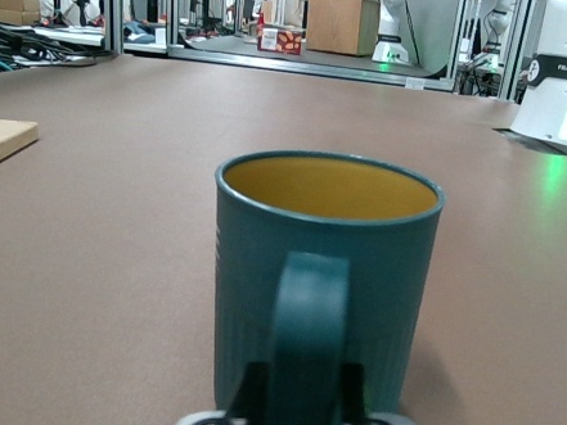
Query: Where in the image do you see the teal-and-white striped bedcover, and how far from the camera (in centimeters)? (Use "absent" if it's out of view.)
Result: absent
Query: Point to the cup. (Use "absent" if it's out of view.)
Result: <396, 274>
